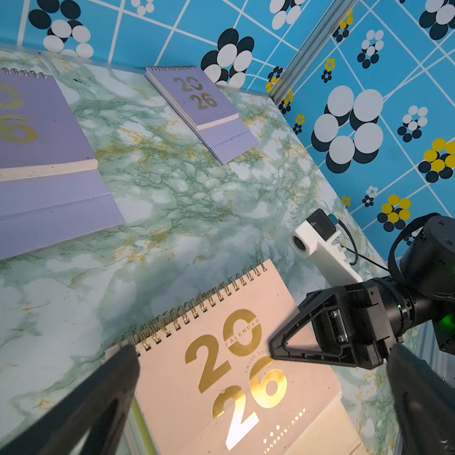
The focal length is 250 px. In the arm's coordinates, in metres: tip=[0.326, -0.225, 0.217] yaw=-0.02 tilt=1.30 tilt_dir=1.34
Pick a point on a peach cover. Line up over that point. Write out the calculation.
Peach cover: at (216, 374)
Going straight down, the gripper lands at: (137, 413)
Gap right in the picture ≈ 0.051 m
Gap up in the picture ≈ 0.026 m
Picture right, in the arm's axes = (cos(yaw), sin(yaw)) = (cos(-0.02), sin(-0.02)) = (1.000, -0.020)
Picture up, in the arm's axes = (-sin(yaw), cos(yaw)) = (0.020, 1.000)
Move = gap right * picture right + gap up * picture up = 0.051 * (1.000, -0.020) + 0.026 * (0.020, 1.000) = (0.052, 0.025) m
Target = tip + move = (0.326, -0.225) + (0.052, 0.025) = (0.378, -0.200) m
Length of the move = sqrt(0.052^2 + 0.025^2) = 0.058 m
Lined up before moving (within 0.02 m)? 0.058 >= 0.02, so no
